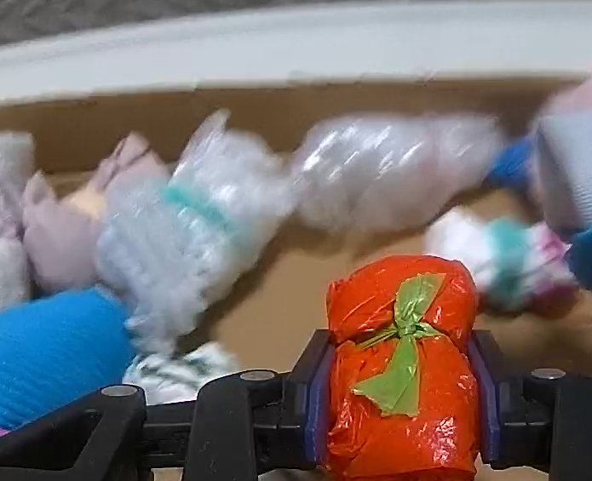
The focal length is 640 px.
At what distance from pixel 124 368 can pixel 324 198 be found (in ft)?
0.295

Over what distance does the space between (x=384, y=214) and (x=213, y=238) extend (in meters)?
0.064

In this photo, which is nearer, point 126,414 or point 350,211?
point 126,414

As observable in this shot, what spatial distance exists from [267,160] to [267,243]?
29mm

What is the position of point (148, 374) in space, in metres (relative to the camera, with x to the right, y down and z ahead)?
(-0.043, 0.039, 0.180)

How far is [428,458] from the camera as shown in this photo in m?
0.115

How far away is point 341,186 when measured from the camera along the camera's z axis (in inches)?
8.73

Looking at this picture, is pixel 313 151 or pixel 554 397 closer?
pixel 554 397

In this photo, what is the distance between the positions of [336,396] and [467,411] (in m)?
0.027

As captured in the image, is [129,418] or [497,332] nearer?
[129,418]

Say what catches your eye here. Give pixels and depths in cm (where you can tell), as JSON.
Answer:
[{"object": "clear plastic-wrapped roll", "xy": [400, 168]}, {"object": "plain blue sock roll", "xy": [25, 365], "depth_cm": 16.0}]

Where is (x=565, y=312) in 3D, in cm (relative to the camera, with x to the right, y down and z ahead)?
(9.9, 2.8, 22.3)

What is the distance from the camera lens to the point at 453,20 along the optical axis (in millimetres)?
369

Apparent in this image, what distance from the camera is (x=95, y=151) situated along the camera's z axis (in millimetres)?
243

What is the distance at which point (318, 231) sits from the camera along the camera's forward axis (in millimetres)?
245

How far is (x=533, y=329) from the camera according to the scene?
218 mm

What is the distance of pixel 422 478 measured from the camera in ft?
0.382

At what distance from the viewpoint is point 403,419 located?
120 millimetres
